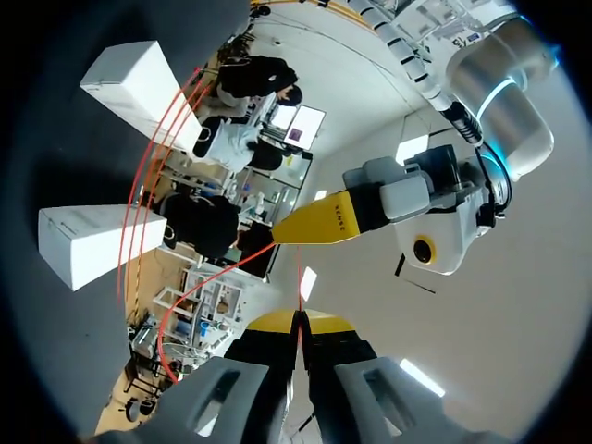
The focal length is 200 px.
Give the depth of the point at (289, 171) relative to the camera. About 6.01 metres.
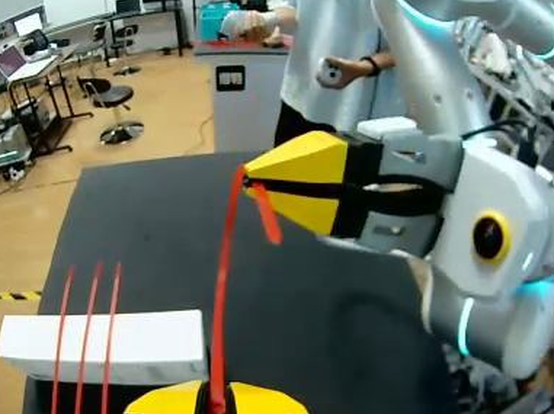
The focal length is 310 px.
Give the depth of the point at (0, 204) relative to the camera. About 1.58 metres.
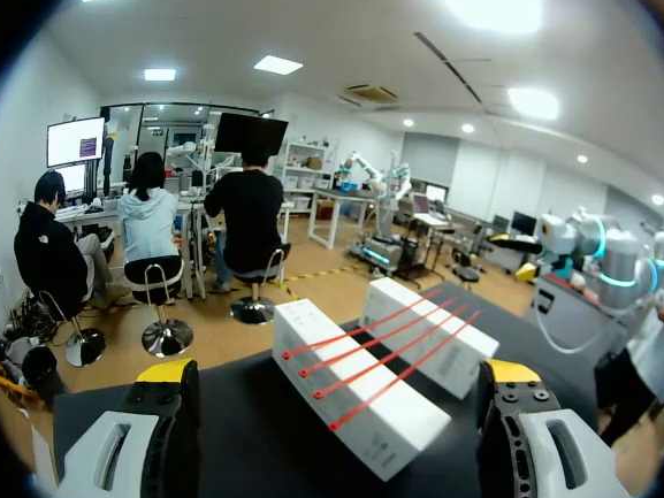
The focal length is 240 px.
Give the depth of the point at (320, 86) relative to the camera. About 3.63 metres.
